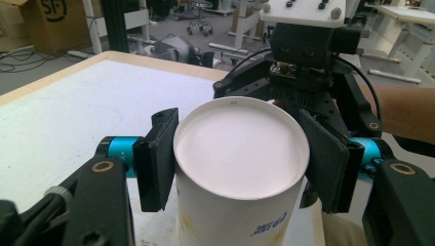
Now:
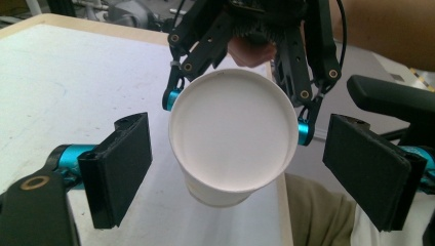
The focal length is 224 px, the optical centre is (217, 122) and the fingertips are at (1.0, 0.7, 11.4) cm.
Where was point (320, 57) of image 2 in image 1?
[357, 113]
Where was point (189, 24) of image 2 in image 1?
[231, 78]
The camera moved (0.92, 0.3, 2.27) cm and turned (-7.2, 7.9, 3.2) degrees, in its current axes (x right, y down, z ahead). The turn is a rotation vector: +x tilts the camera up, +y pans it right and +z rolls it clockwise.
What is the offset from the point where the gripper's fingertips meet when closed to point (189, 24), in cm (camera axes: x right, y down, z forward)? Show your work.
Same point in image 1: (231, 78)
Lens distortion: too large to triangulate
Estimated depth ~ 14.5 cm
Right of the camera ~ -1.9 cm
Down from the camera ~ -6.5 cm
Offset = (right, down, depth) - fingertips = (-1.9, -6.5, 14.5) - (1.0, 0.7, 11.4) = (-2.9, -7.2, 3.1) cm
Between the fingers? no
